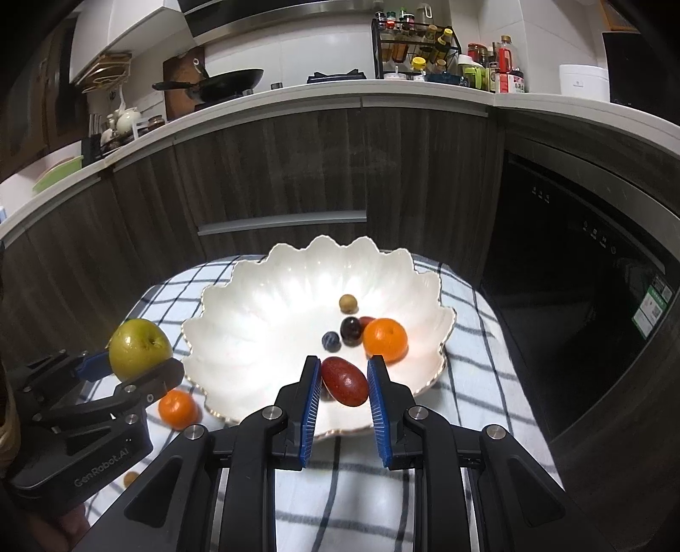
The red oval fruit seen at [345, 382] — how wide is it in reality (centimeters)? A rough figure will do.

2 centimeters

